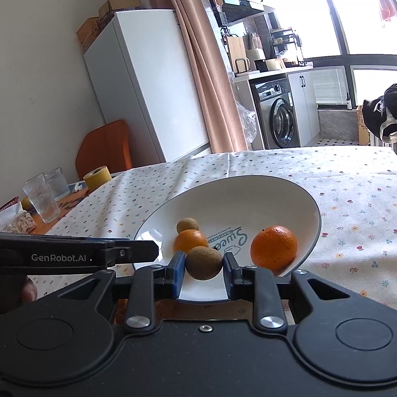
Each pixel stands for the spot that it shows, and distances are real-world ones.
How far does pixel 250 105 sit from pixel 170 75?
0.70 metres

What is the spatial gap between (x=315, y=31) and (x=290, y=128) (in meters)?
1.44

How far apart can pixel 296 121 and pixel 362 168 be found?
6.306 feet

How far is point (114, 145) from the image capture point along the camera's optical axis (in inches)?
47.17

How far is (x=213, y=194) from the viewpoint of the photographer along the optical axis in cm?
32.4

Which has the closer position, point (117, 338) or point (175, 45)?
point (117, 338)

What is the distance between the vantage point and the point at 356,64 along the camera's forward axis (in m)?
1.75

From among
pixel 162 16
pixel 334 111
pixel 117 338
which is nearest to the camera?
pixel 117 338

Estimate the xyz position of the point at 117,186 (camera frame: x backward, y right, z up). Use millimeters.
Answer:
(-544, -203, 29)

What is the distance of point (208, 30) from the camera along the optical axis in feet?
3.52

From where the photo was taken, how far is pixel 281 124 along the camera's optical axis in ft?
5.87

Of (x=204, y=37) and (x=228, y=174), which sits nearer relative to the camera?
(x=228, y=174)

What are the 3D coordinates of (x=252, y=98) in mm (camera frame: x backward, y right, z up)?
(-1499, 381, 719)

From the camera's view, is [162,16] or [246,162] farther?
[162,16]

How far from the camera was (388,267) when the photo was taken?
0.493 feet

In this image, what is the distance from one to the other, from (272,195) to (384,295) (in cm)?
18.2

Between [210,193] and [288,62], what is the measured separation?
100.06 inches

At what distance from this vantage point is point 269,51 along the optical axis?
229.0 centimetres

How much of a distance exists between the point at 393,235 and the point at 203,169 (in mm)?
392

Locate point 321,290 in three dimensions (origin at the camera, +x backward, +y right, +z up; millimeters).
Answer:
(-73, 47, -35)

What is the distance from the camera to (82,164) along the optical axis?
1.30 m

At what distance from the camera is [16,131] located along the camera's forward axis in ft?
3.26

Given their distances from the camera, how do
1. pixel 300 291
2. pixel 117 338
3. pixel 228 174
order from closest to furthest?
pixel 117 338 → pixel 300 291 → pixel 228 174
